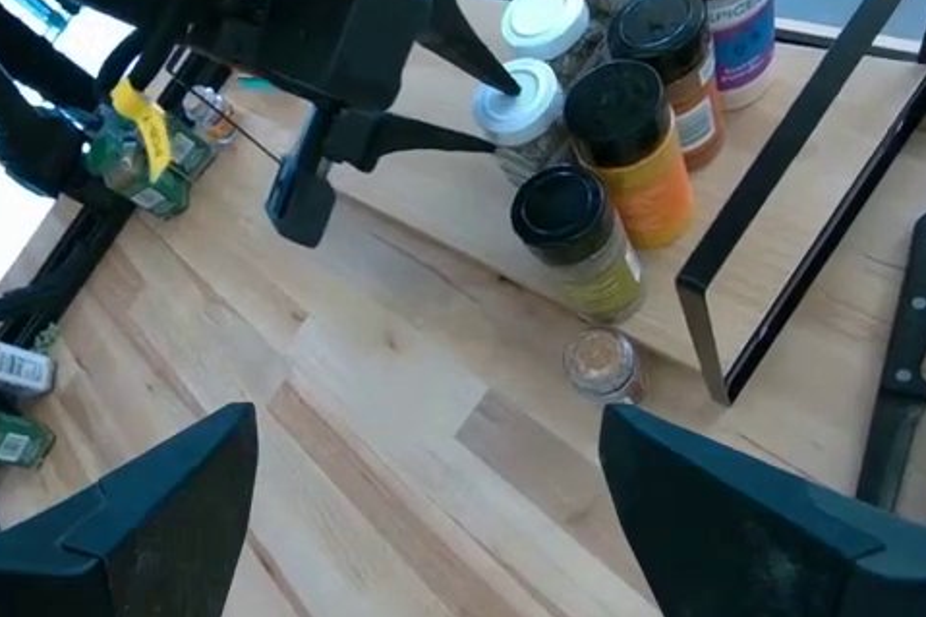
If the photo were flipped upside down, which of the small jar located at (x=565, y=221) or the silver-lidded spice jar located at (x=548, y=28) would end up nearer the bottom edge?

The silver-lidded spice jar

Zoomed in at the top of this image and scrolling down, which of the small jar located at (x=565, y=221) or the silver-lidded spice jar located at (x=548, y=28) comes into view first?

The silver-lidded spice jar

